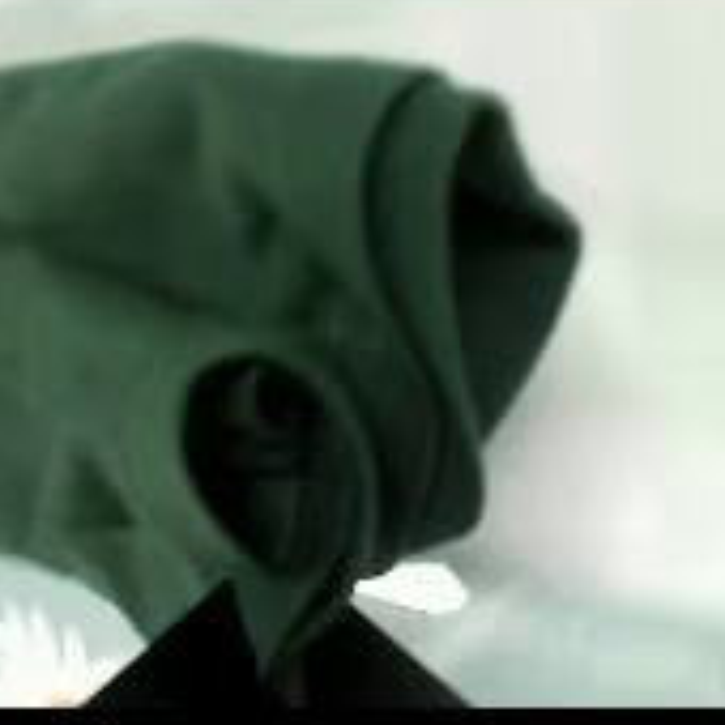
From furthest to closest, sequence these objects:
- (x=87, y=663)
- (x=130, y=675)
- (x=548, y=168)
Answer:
(x=87, y=663), (x=548, y=168), (x=130, y=675)

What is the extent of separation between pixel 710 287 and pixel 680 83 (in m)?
0.036

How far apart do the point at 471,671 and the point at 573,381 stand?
0.316 feet

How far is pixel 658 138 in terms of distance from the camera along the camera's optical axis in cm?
17.1

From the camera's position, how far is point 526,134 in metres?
0.184

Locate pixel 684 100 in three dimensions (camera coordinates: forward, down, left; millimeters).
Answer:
(166, -42, -51)

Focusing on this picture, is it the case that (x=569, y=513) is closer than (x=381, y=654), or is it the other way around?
(x=381, y=654)

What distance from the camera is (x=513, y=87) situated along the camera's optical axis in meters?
0.183

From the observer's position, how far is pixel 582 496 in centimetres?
21.5

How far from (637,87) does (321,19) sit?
66 mm

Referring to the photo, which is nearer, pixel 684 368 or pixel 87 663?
pixel 684 368

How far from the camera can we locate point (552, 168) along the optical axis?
0.184m

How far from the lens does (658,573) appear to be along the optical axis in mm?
213

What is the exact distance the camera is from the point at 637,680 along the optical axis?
0.228 meters

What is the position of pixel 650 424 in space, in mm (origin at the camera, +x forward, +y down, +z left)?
(198, 12, -56)

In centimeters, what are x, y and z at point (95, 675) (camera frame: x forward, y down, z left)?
(37.8, 12.5, 10.6)

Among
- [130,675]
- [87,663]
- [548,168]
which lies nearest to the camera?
[130,675]

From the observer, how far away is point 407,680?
13.9cm

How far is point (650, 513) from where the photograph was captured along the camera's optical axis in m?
0.208

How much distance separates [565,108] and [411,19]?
35 mm

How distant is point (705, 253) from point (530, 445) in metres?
0.059
